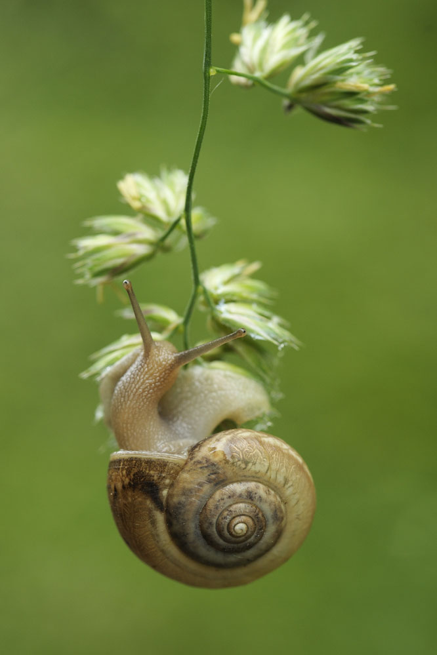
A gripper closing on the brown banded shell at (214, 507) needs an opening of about 1.6 cm.
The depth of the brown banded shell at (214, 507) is 7.6 cm.
